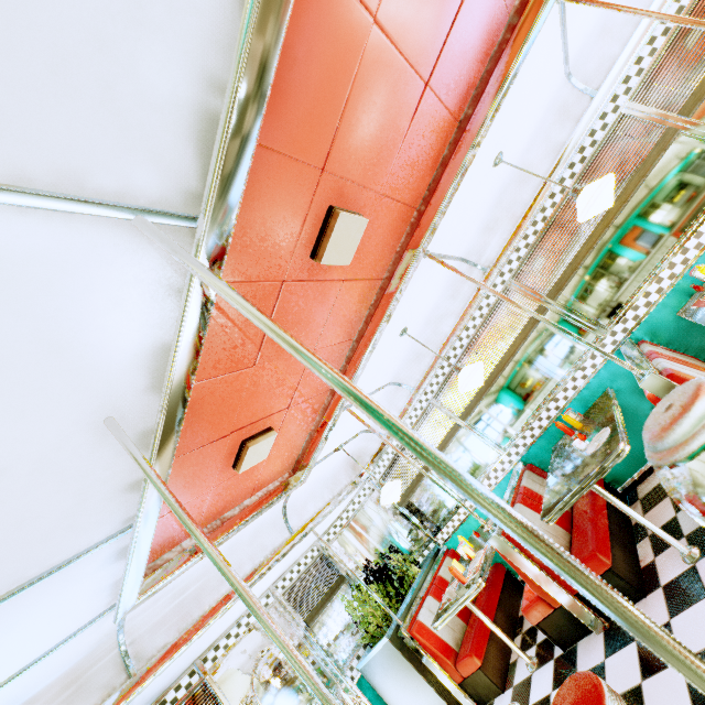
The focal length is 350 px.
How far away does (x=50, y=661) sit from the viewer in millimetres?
2438

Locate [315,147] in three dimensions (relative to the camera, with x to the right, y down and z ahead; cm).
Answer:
(-19, -103, 177)

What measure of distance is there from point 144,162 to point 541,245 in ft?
14.0

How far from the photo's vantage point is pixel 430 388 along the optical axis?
5.31 metres

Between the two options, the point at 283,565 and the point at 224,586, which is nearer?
the point at 224,586

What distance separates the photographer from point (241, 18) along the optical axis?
1054 millimetres

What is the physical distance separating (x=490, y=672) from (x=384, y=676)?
1.34 m

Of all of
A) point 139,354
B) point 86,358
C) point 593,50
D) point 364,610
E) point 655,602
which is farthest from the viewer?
point 364,610

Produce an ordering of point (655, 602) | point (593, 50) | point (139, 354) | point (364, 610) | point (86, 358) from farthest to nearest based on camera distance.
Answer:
point (364, 610), point (593, 50), point (655, 602), point (139, 354), point (86, 358)

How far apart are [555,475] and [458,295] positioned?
2387mm

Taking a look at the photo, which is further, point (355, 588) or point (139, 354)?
point (355, 588)

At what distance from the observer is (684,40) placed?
329cm

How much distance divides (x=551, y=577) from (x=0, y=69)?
4.50m

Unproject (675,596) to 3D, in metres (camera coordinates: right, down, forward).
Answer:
(2.42, 1.83, 2.64)

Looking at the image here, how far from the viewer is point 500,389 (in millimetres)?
4805

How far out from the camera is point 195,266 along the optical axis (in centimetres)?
105

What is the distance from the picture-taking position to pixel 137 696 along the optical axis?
311cm

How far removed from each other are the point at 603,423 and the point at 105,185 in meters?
4.13

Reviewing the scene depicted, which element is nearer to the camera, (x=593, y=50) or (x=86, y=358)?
(x=86, y=358)

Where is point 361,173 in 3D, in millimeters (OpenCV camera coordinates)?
(57, -1095, 2156)

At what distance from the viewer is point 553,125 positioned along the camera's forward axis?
150 inches

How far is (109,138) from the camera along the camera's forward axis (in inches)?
40.4

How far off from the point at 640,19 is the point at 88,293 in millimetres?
5194
